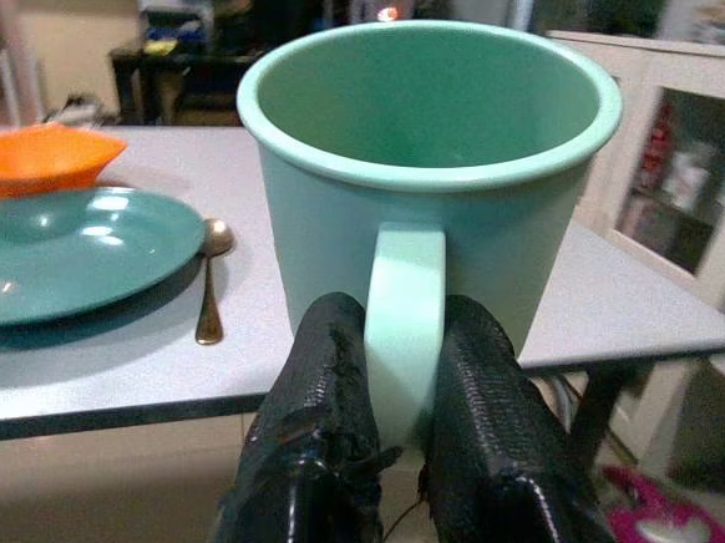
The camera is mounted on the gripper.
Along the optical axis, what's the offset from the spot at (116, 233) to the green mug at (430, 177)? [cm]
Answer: -36.9cm
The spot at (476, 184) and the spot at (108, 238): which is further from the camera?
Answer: The spot at (108, 238)
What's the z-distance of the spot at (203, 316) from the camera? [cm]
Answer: 36.9cm
